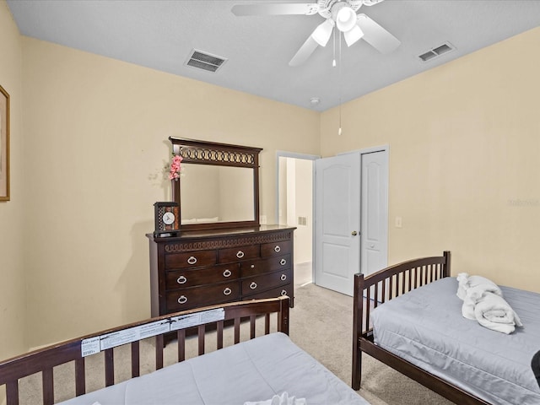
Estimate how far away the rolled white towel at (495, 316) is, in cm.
157.5
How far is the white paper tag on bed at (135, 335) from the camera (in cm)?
114.8
